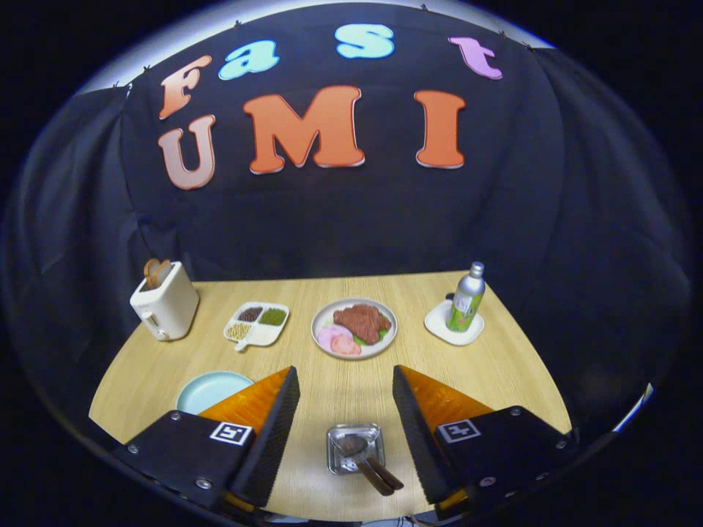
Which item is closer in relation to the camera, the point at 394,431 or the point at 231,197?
the point at 394,431

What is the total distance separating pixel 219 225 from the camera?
2.569ft

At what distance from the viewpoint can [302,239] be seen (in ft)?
2.64

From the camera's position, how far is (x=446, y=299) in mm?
662

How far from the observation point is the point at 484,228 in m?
0.73

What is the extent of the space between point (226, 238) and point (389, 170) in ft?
2.09

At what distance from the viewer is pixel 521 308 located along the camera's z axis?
708mm

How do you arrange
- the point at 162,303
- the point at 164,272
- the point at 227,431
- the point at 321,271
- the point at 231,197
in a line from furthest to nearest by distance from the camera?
the point at 321,271 → the point at 231,197 → the point at 164,272 → the point at 162,303 → the point at 227,431

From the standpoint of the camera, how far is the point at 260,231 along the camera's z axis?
792 mm

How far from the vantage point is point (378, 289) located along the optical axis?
758mm

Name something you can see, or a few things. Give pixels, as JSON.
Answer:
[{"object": "square wire cutlery holder", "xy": [354, 448]}]

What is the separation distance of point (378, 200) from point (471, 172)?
31.0 cm

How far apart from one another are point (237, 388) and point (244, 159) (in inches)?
28.29

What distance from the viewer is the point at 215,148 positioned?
1.960 feet

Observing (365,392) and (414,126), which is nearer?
(365,392)

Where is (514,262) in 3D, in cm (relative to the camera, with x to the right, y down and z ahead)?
(57.1, -1.1, 70.3)

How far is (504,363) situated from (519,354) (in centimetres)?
5.9

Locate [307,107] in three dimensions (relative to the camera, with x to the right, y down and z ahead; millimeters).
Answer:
(-116, -500, 521)
